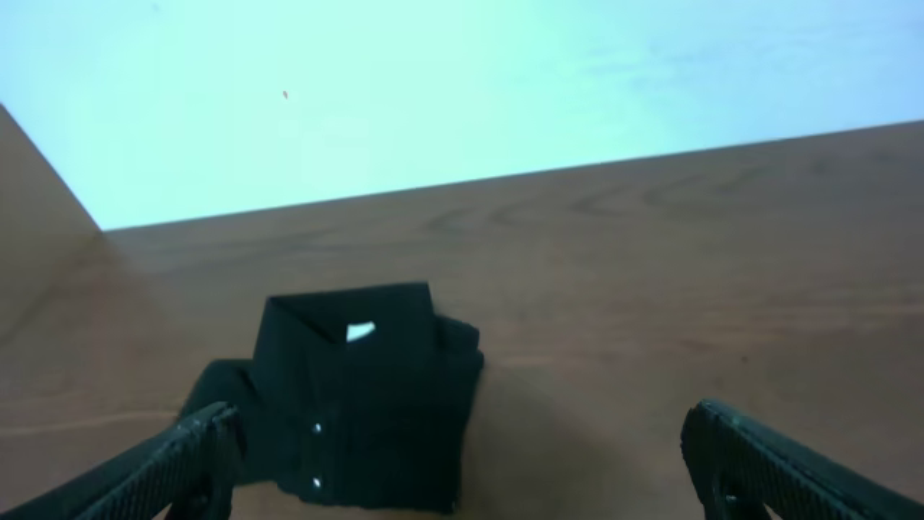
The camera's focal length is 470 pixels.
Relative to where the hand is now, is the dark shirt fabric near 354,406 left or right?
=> left
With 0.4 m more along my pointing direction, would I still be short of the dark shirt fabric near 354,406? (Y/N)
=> N
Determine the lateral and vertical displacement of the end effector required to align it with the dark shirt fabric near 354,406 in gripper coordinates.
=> 0.087 m left and 0.191 m down
